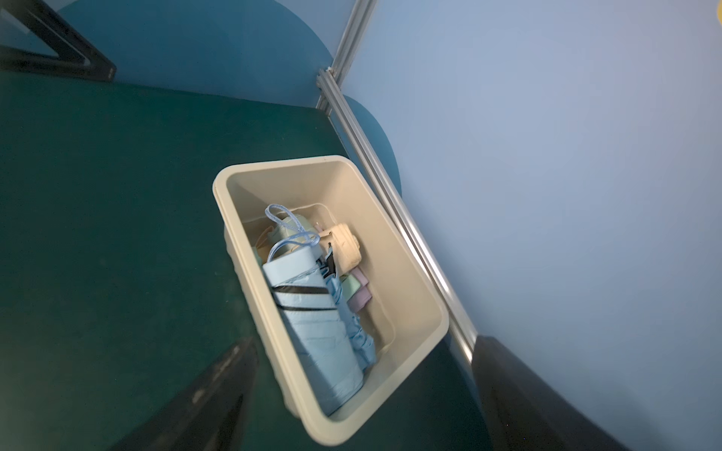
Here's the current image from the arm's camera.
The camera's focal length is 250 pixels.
Distance of the light blue umbrella at x=316, y=331 from the lens? In cm, please. -> 27.0
Estimate how far from the lens the storage box at x=281, y=164 is. In cm, please. -> 34.8
Farther one, pixel x=260, y=137 or pixel x=591, y=370? -> pixel x=260, y=137
Along the viewing direction, how far away is pixel x=535, y=75? In cm, please. -> 34.9
